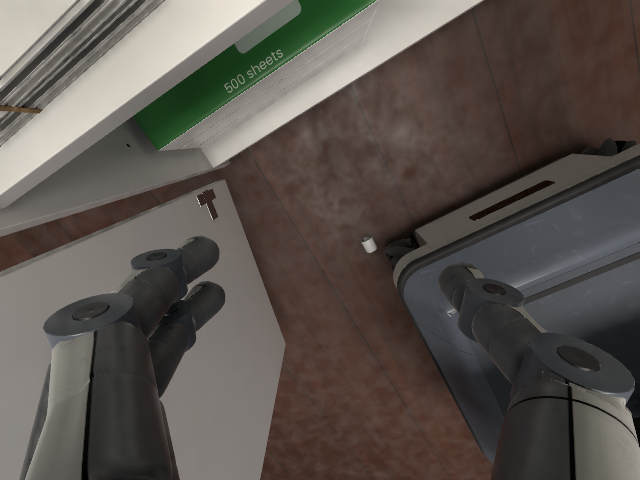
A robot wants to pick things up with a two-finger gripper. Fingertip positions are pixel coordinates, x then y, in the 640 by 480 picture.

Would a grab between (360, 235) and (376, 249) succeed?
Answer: Yes

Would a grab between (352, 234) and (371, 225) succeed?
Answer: No

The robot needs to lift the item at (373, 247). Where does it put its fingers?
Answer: [[359, 247], [377, 238]]

